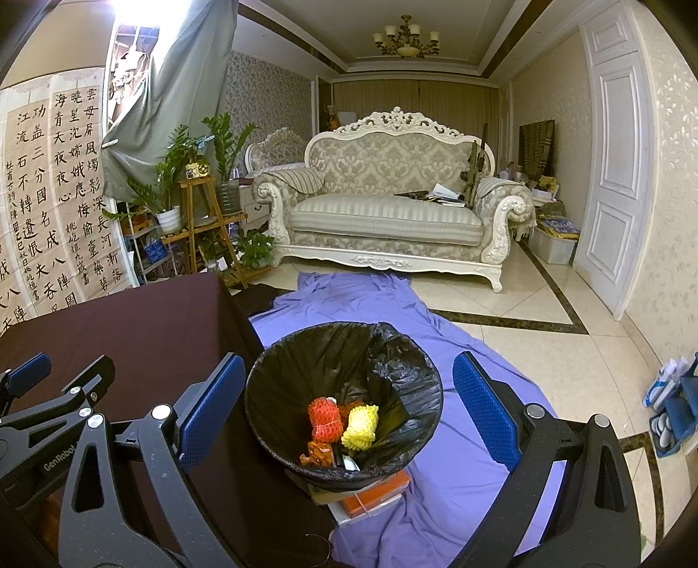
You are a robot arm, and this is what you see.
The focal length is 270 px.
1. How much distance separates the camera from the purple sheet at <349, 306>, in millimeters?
~1474 millimeters
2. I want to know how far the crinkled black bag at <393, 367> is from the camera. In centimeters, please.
~41.0 centimeters
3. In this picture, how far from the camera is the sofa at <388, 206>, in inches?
~63.0 inches
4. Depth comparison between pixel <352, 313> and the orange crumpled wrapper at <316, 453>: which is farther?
pixel <352, 313>
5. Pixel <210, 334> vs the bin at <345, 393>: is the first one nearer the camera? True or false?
true
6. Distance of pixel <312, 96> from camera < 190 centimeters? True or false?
false
